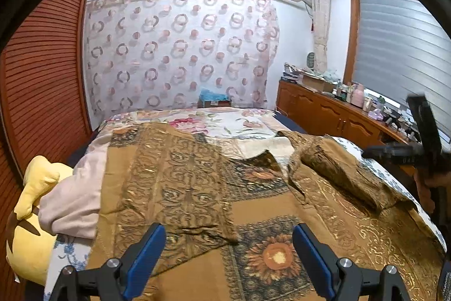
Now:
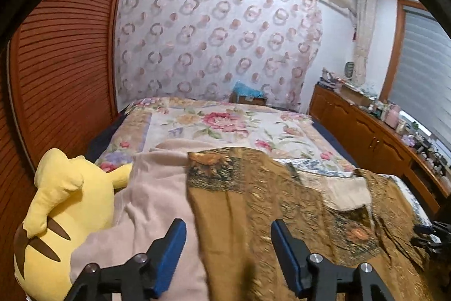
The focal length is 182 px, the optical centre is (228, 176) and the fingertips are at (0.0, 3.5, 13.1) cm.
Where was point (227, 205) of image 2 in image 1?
[126, 152]
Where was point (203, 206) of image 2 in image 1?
[111, 154]
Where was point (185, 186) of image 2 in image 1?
[107, 148]
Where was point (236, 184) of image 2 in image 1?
[135, 141]
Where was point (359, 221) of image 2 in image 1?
[266, 167]
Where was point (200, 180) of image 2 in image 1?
[115, 142]
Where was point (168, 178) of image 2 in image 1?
[101, 147]
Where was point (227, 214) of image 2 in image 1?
[123, 157]
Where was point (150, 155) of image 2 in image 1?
[96, 141]
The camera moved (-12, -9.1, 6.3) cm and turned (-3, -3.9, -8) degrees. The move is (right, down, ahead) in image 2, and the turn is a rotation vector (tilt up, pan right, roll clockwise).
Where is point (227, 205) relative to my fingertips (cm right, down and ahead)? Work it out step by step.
Match in image 1: (126, 152)
Lens distortion: too large to triangulate
Estimated depth ≈ 16.8 cm
Right of the camera = (x - centre x) × depth / focal length = (227 - 228) × 16.8 / 182 = -0.1 cm
Down from the camera = (y - centre y) × depth / focal length = (205 - 176) × 16.8 / 182 = 2.7 cm
From the fingertips = (right, down, depth) - fingertips = (-0.1, 2.7, 16.8) - (0.0, 3.5, 13.1) = (-0.1, -0.8, 3.7) cm
Is that point where the fingertips would close? no
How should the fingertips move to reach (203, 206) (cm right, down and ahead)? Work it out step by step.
Match in image 1: (111, 154)
Lens distortion: too large to triangulate
Estimated depth ≈ 16.1 cm
Right of the camera = (x - centre x) × depth / focal length = (203 - 228) × 16.1 / 182 = -2.2 cm
Down from the camera = (y - centre y) × depth / focal length = (206 - 176) × 16.1 / 182 = 2.7 cm
From the fingertips = (right, down, depth) - fingertips = (-2.2, 2.7, 16.1) - (0.0, 3.5, 13.1) = (-2.2, -0.8, 3.0) cm
Is that point where the fingertips would close? no
